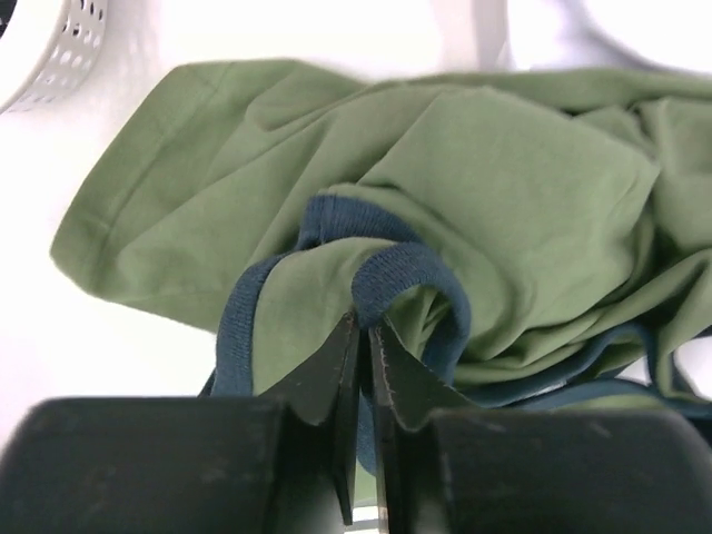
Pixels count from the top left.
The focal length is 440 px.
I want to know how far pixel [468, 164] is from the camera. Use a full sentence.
The estimated depth of pixel [468, 164] from the camera is 15.0cm.
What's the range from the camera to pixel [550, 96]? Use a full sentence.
Pixel [550, 96] has a depth from the camera of 18.6cm.
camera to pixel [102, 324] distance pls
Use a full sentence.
Pixel [102, 324] is at a depth of 23.9cm.
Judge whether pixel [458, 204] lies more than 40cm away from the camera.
No.
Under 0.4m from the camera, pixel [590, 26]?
Yes.
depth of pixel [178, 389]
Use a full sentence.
From the lens, pixel [178, 389] is about 25.2cm away.
